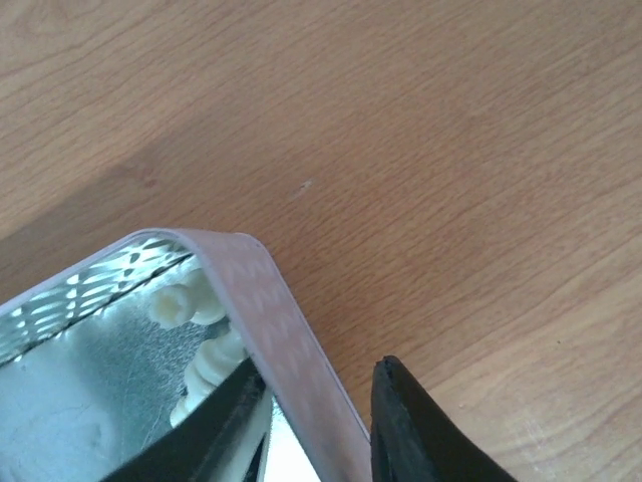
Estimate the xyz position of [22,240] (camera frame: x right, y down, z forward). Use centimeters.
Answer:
(-10.9, 0.0, 14.1)

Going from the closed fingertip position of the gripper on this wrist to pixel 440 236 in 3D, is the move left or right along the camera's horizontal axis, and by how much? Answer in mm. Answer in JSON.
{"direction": "right", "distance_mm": 36}

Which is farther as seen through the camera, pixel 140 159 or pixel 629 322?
pixel 140 159

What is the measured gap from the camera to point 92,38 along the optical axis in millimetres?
141

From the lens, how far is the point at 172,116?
136 mm

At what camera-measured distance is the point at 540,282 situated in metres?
0.12

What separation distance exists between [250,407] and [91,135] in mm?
118

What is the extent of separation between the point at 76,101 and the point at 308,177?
0.296ft

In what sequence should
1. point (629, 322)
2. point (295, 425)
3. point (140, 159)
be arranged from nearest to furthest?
point (295, 425) → point (629, 322) → point (140, 159)

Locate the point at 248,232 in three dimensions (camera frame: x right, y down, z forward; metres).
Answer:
(-0.024, -0.002, 0.131)

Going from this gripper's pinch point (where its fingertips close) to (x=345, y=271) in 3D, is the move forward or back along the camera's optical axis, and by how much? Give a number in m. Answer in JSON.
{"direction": "forward", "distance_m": 0.031}

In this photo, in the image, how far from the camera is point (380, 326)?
0.12 metres

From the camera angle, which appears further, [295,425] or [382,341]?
[382,341]

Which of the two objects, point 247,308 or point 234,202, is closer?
point 247,308

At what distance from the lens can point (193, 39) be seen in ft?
0.45

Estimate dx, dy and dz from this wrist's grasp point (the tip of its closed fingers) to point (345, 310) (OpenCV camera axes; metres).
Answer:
(0.007, -0.010, 0.030)

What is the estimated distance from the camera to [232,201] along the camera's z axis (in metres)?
0.13

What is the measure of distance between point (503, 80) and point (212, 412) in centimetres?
12.3

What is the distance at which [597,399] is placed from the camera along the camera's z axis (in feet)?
0.38

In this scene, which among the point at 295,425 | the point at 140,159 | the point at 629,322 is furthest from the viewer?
the point at 140,159

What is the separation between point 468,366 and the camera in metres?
0.12

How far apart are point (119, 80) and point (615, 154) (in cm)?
16.6

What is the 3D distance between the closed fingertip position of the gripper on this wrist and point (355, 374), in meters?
0.03

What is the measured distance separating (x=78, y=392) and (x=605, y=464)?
6.62 inches

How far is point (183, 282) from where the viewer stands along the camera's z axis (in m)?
0.13

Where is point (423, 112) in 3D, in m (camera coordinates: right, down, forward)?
(0.033, -0.040, 0.125)

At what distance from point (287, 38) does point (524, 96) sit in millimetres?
79
